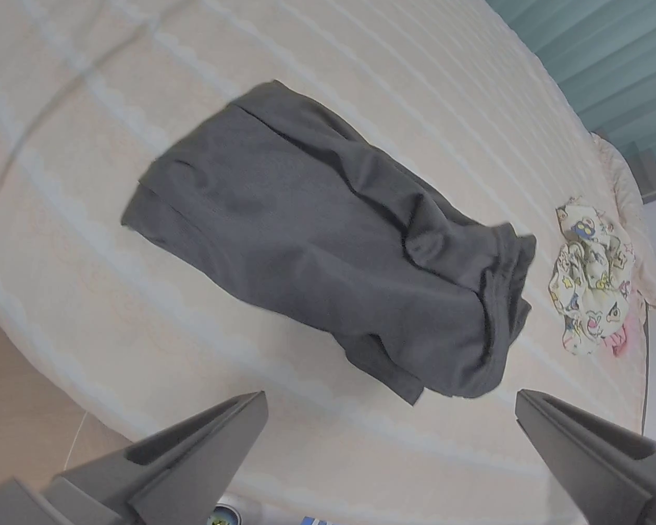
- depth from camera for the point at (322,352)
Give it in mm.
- approximately 188 millimeters
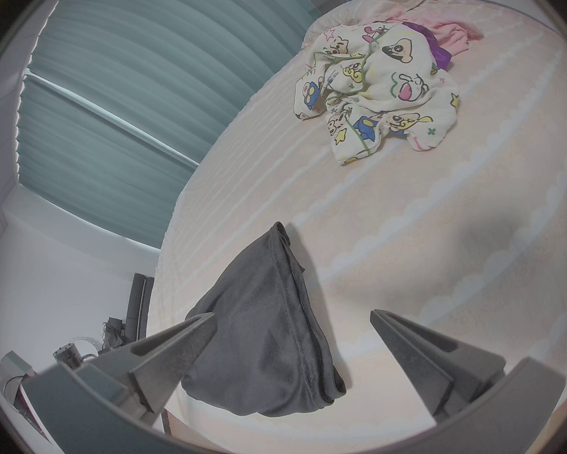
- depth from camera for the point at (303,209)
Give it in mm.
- approximately 222 millimeters
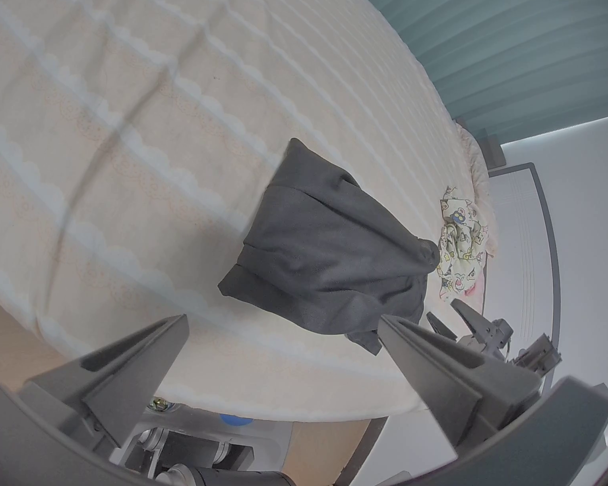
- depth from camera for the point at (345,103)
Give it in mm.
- approximately 284 millimeters
